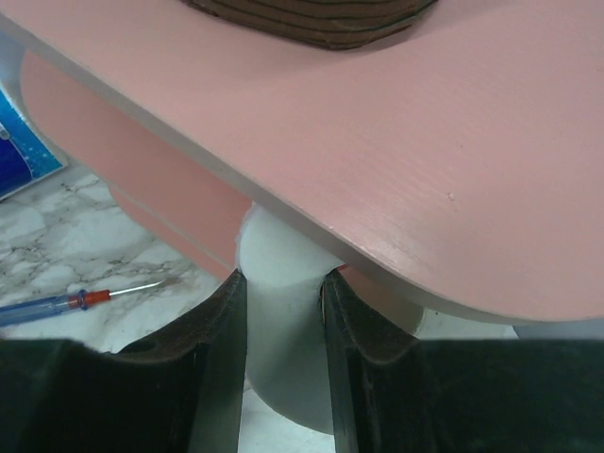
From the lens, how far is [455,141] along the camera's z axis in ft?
0.367

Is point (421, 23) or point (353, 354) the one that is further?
point (421, 23)

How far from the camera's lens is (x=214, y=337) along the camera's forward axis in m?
0.087

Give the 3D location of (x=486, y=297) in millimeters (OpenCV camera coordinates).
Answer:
(49, 19, 100)

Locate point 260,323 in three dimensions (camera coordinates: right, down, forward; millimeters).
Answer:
(-17, 36, 141)

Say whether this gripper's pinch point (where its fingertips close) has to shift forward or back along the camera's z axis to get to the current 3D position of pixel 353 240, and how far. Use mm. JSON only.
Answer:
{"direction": "back", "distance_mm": 47}

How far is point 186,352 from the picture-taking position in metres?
0.070

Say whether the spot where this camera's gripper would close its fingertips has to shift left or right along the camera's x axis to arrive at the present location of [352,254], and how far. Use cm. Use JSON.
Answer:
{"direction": "right", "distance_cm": 2.0}

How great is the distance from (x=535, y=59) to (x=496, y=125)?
34 millimetres

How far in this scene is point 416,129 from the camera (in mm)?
112

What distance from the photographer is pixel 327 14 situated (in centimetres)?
10.5

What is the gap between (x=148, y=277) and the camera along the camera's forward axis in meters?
0.438

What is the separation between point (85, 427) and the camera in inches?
1.71

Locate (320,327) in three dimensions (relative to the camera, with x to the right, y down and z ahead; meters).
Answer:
(0.006, 0.038, 0.142)

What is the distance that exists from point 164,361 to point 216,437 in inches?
1.61

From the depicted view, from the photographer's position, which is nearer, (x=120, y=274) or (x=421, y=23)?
(x=421, y=23)

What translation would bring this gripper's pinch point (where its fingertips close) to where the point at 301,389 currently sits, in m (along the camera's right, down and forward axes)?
(0.005, 0.044, -0.002)

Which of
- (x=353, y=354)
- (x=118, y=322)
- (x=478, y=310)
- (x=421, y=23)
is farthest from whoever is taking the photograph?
(x=118, y=322)

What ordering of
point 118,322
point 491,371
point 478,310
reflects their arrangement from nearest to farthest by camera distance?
1. point 491,371
2. point 478,310
3. point 118,322

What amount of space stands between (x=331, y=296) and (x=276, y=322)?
36 millimetres

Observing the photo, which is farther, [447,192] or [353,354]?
[447,192]

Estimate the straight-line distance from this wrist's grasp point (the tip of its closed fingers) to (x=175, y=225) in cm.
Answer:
14.2

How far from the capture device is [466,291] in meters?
0.100

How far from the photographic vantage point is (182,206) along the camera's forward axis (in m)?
0.263

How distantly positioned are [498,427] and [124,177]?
28.1 cm

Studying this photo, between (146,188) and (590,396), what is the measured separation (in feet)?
0.897

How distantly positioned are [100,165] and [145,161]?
32 mm
